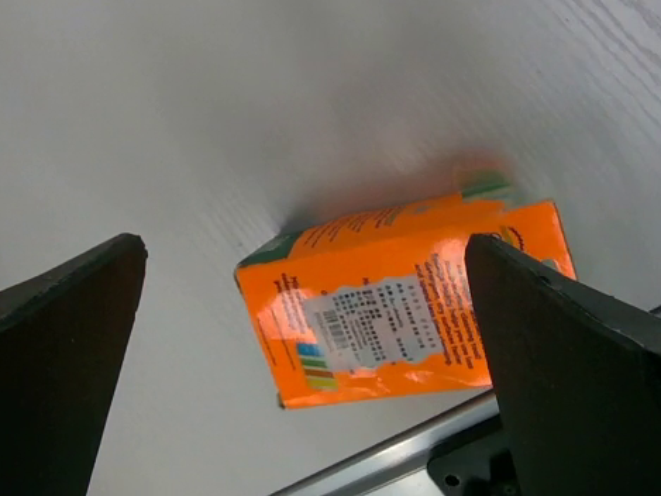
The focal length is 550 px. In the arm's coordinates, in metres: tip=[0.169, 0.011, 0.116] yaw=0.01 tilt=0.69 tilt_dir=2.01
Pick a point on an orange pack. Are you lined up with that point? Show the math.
Orange pack: pixel (358, 298)
Where the gripper would land if lowered vertically: (383, 156)
Error right in the picture ≈ 0.002 m
Error up in the picture ≈ -0.046 m
Picture right, in the arm's axes = (cos(yaw), sin(yaw)) = (cos(0.01), sin(0.01)) = (1.000, 0.010)
Picture up, in the arm's axes = (-sin(yaw), cos(yaw)) = (-0.010, 1.000)
Move = error right · picture right + error up · picture up = 0.002 · (1.000, 0.010) + (-0.046) · (-0.010, 1.000) = (0.002, -0.046) m
Goal = tip + move = (0.169, 0.011) + (0.002, -0.046) = (0.171, -0.035) m
Length of the move = √(0.002² + (-0.046)²) = 0.046 m
Lined up (within 0.02 m)? 0.046 ≥ 0.02, so no
